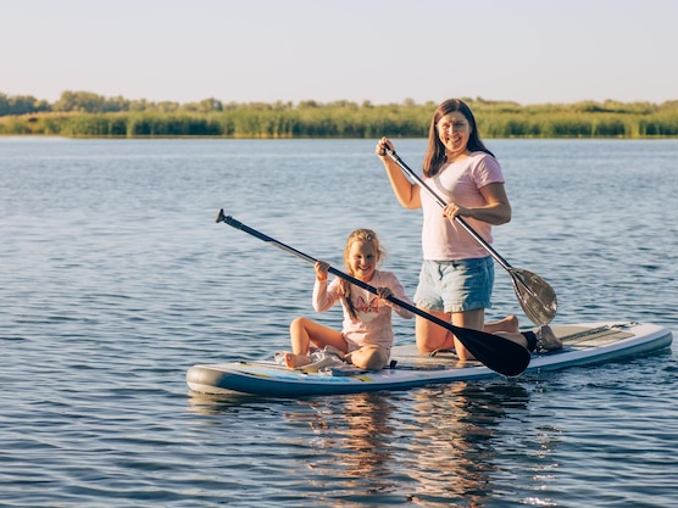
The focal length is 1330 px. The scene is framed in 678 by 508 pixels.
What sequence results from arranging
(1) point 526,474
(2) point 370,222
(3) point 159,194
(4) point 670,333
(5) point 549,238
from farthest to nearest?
(3) point 159,194 > (2) point 370,222 > (5) point 549,238 > (4) point 670,333 > (1) point 526,474

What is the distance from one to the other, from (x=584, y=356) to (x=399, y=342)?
2.06 m

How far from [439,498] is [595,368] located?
3.47m

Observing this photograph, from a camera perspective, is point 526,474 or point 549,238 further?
point 549,238

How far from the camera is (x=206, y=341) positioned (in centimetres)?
1117

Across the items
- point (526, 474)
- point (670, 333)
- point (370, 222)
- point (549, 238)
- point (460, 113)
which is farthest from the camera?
point (370, 222)

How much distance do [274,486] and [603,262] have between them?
10669 millimetres

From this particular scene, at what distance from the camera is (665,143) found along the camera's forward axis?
66455mm

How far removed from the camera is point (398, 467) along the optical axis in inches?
280

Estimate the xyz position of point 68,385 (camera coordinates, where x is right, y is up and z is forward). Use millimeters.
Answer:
(-1873, -913, 9240)

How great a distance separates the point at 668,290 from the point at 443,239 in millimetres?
6293

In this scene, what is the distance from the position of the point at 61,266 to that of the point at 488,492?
10795 mm

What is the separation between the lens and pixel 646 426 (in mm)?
7936

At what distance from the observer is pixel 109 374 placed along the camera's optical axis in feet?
31.7

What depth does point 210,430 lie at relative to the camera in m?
7.90

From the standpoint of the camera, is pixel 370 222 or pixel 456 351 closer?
pixel 456 351

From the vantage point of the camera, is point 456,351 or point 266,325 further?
point 266,325

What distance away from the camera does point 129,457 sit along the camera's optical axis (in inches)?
287

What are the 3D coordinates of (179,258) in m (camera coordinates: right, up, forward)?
(-2.09, -0.06, 17.51)

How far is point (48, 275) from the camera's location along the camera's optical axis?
15580mm

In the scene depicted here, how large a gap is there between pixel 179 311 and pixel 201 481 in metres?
6.04

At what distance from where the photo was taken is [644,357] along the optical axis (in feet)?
33.1

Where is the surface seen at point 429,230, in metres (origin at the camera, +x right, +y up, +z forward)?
(0.60, 0.15, 8.76)
